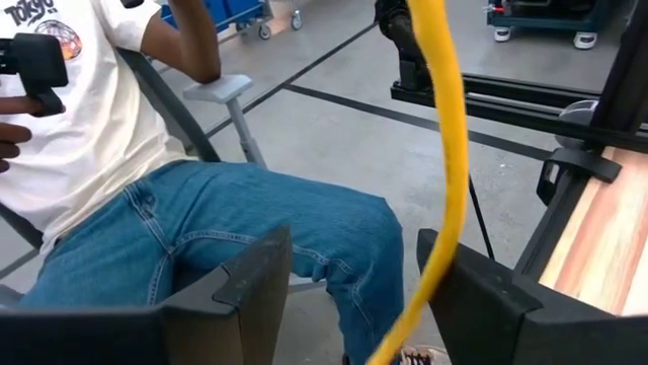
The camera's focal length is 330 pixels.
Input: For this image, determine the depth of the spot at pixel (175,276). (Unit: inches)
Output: Roughly 26.4 inches.
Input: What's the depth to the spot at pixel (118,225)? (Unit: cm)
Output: Its depth is about 61.1 centimetres.
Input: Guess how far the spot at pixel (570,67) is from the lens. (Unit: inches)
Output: The depth is 68.9 inches.
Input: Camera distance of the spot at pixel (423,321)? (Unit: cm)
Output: It's roughly 101.2 centimetres from the lens.
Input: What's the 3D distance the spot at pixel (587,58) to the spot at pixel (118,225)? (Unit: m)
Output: Looks like 2.287 metres.
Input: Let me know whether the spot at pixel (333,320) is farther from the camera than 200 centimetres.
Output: no
